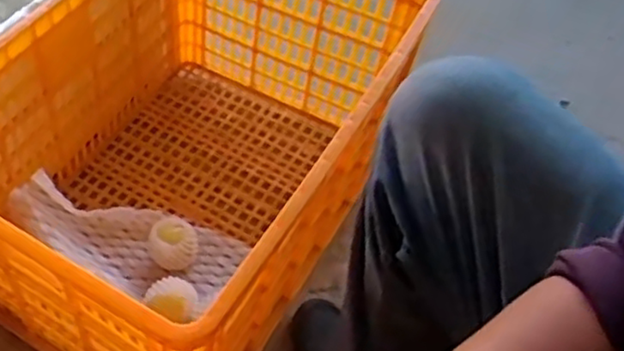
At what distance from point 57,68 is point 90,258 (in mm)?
264

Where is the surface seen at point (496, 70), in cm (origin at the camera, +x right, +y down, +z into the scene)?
(14.0, -8.2, 56.2)

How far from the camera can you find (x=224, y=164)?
1.043 metres

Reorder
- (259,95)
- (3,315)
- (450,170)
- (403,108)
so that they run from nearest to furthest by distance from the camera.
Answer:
(450,170), (403,108), (3,315), (259,95)

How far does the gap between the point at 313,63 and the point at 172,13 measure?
240mm

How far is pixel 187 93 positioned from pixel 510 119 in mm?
696

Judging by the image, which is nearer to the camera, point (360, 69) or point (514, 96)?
point (514, 96)

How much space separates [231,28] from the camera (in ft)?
3.503

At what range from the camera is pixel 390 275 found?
58.4cm

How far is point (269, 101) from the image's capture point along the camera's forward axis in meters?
1.137

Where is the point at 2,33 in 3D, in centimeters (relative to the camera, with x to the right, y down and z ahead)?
(-37.2, -17.2, 74.6)

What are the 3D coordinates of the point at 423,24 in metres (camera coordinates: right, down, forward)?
(0.125, -0.178, 0.824)

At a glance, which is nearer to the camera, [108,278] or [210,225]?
[108,278]

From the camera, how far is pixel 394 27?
0.941 m

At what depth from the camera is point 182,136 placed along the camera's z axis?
1.064 metres

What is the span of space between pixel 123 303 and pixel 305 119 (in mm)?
635

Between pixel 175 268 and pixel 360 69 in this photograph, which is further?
pixel 360 69

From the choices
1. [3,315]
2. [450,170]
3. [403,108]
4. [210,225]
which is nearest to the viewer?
[450,170]

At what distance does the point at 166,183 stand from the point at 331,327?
333mm

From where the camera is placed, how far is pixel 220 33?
1087 millimetres

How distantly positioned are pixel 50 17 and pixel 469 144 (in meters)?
0.534

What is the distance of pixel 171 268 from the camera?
89.2 cm

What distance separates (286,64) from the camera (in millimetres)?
1066
